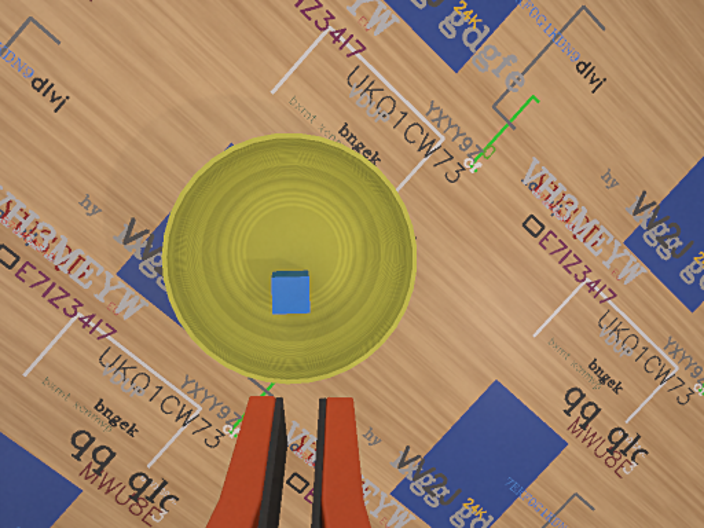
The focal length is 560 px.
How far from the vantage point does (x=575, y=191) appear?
430mm

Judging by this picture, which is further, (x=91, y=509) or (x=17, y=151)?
(x=91, y=509)

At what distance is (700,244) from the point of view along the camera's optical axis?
17.61 inches

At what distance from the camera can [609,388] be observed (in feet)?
1.50

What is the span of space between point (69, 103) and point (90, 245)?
0.10 m

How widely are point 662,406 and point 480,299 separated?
0.610 feet

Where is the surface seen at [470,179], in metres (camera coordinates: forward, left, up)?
(0.420, -0.090, 0.064)

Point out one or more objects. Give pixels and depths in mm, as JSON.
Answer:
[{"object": "bowl", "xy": [289, 228], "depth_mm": 408}, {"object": "block", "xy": [290, 292], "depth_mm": 387}]

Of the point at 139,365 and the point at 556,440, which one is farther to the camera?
the point at 556,440

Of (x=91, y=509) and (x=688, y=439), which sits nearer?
(x=91, y=509)

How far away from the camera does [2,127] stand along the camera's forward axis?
0.38m

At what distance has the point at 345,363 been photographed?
1.240 feet

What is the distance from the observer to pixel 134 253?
40.4cm

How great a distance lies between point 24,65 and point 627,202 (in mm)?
450

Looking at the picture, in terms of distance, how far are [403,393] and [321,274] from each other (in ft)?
0.39

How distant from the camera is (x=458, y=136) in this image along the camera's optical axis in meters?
0.41

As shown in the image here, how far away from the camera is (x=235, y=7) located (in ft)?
1.26

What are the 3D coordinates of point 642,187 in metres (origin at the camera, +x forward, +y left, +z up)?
(0.435, -0.227, 0.060)
